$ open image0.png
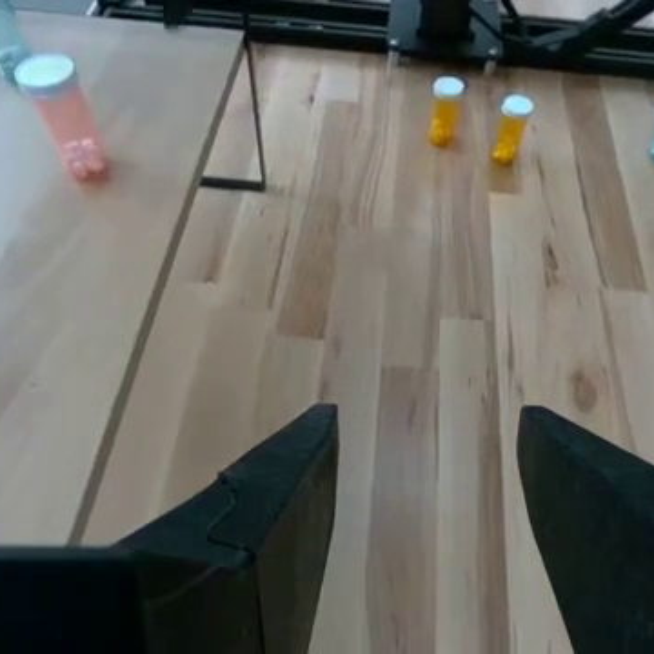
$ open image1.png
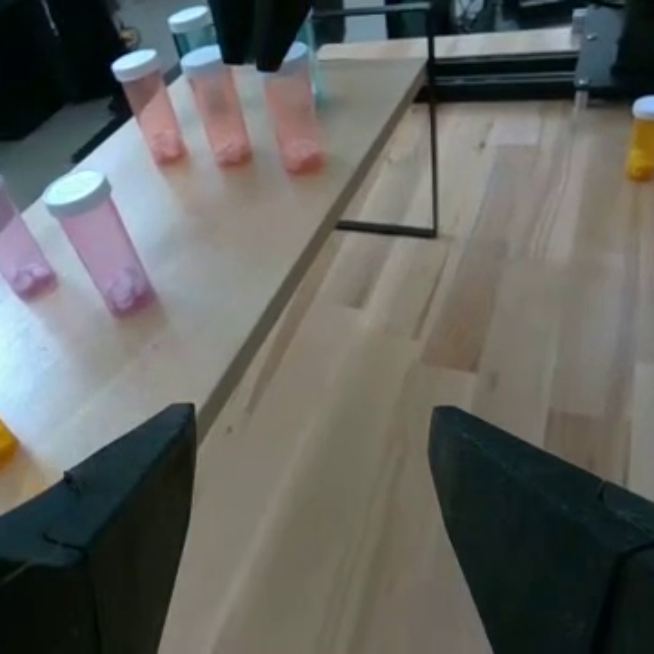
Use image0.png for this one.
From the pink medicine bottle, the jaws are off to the right as seen in the photo.
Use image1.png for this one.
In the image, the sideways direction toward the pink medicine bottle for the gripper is left.
